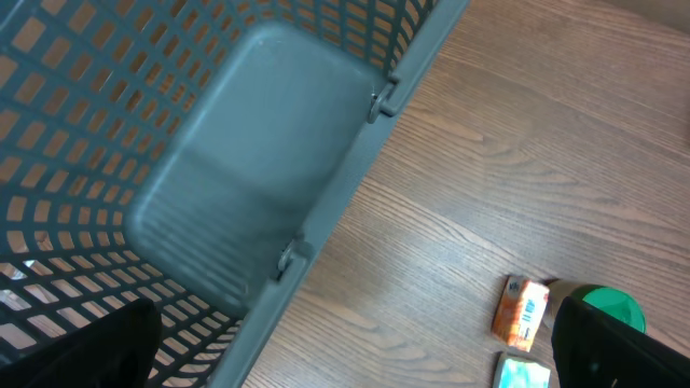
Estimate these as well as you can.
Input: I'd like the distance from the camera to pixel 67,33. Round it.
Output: 11 inches
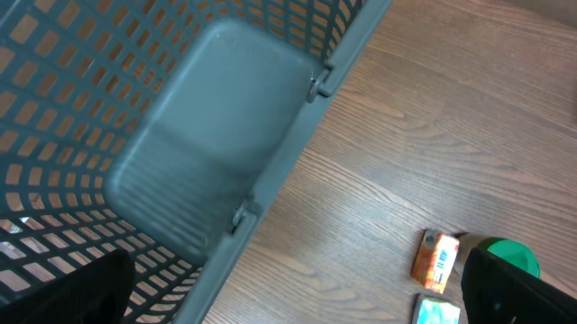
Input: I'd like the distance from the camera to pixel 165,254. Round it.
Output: 16 inches
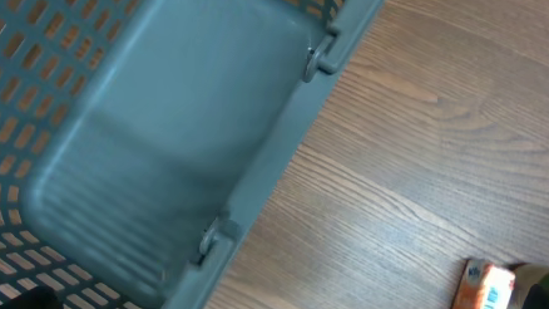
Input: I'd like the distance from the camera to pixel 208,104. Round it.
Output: 18 inches
